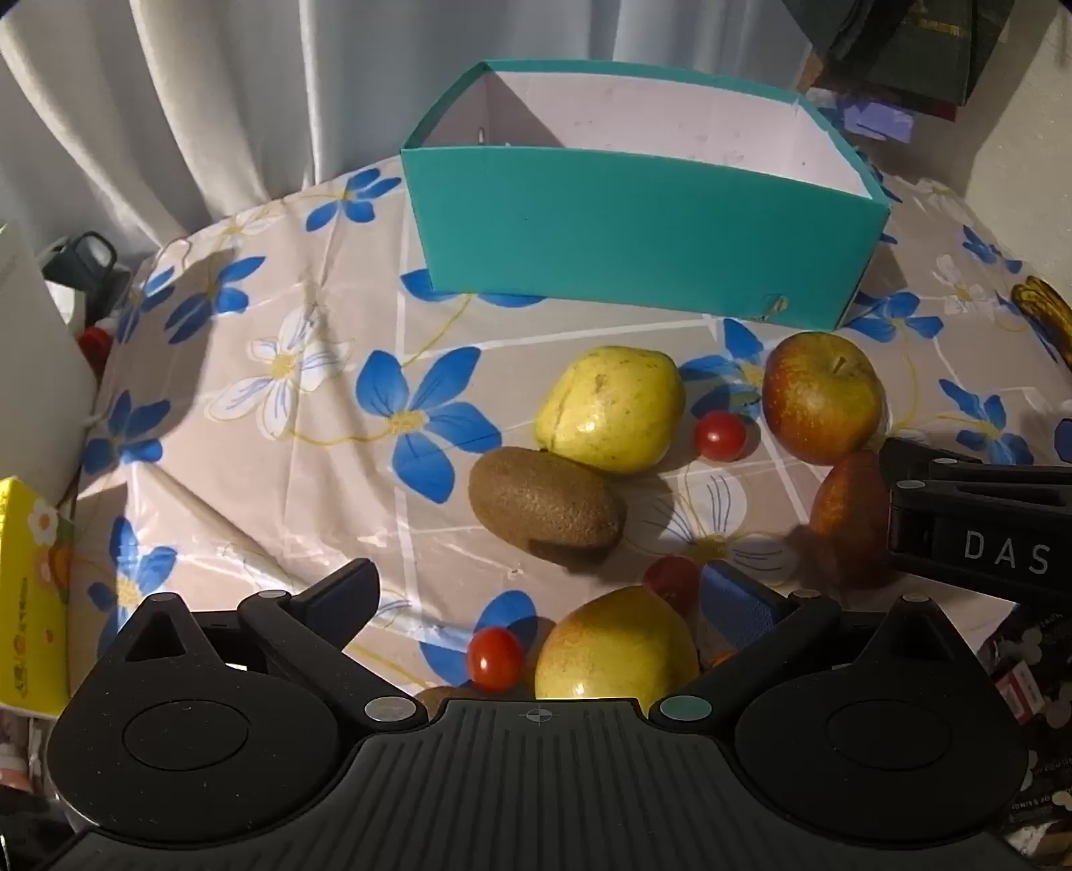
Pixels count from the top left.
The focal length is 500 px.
Question: To reach the kiwi starting at the red-green apple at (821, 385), which would be the wrong way to move in the image, right or left?
Answer: Right.

Question: Using clock directions with 12 straight ahead, is the red-green apple nearer 9 o'clock or 3 o'clock for someone in front of the camera facing it?
Answer: 9 o'clock.

